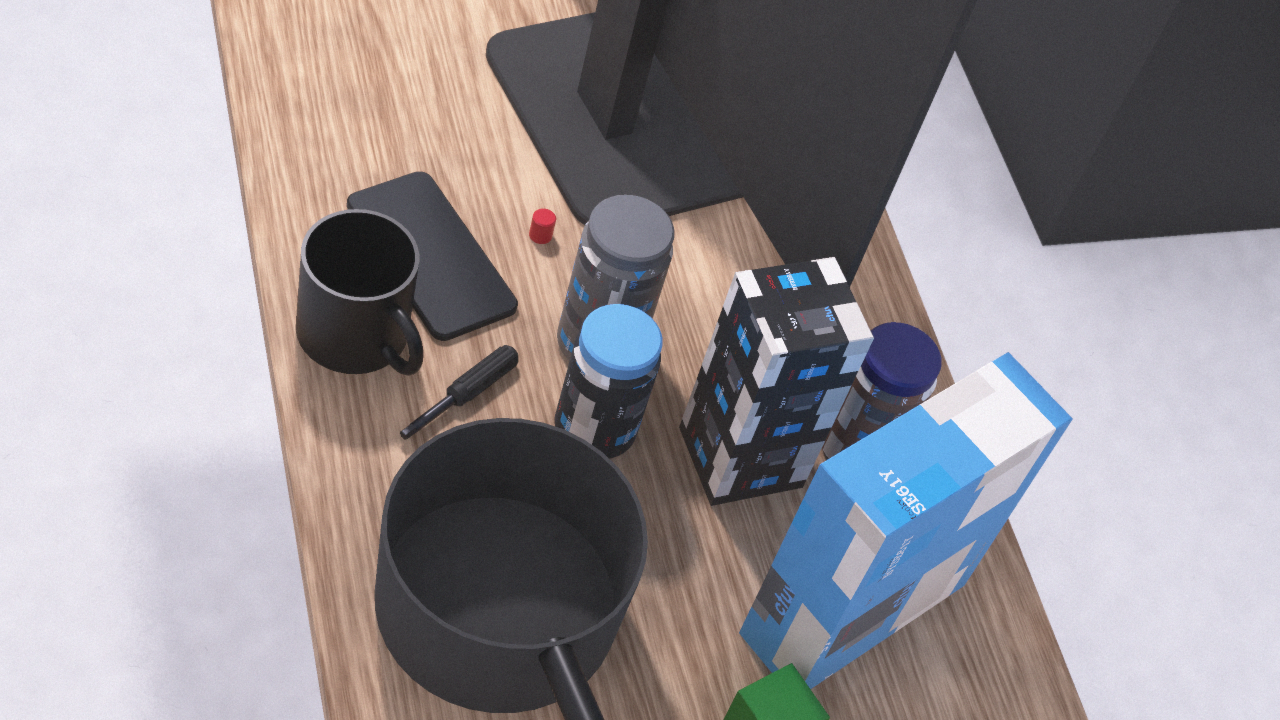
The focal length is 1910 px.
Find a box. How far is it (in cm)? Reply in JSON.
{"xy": [773, 379], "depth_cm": 124.7}
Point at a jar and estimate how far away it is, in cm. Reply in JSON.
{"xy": [617, 262], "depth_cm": 131.2}
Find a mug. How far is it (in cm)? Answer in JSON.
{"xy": [358, 270], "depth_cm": 140.6}
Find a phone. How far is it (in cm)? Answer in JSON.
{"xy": [446, 257], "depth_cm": 144.5}
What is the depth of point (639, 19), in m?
1.441
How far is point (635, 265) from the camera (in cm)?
131.3
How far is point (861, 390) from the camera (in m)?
1.336
